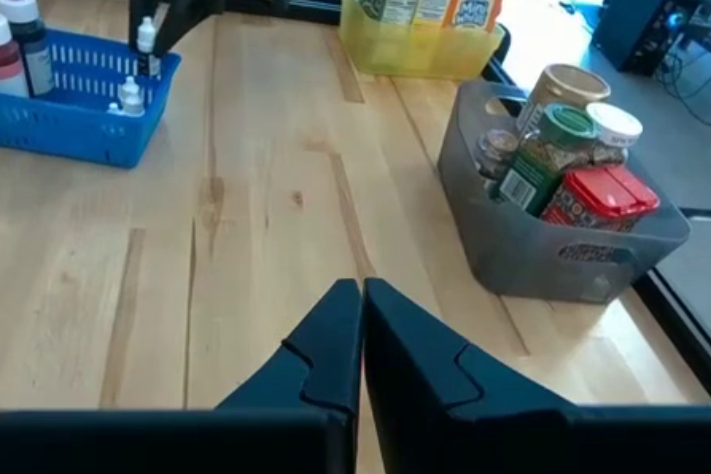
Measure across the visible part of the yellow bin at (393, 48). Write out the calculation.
Real size: about 18.8 cm
Opposite edges: (341, 21), (484, 65)
Size in the image = sqrt((484 - 341)^2 + (65 - 21)^2) = 150 px
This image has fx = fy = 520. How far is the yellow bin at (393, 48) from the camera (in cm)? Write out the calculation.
Depth = focal length * real size / size in the image = 520 * 18.8 / 150 = 65.2 cm
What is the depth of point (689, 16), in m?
3.025
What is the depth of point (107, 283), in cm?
33.6
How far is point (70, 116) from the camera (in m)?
0.378
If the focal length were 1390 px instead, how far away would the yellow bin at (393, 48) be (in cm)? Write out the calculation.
Depth = focal length * real size / size in the image = 1390 * 18.8 / 150 = 174.2 cm
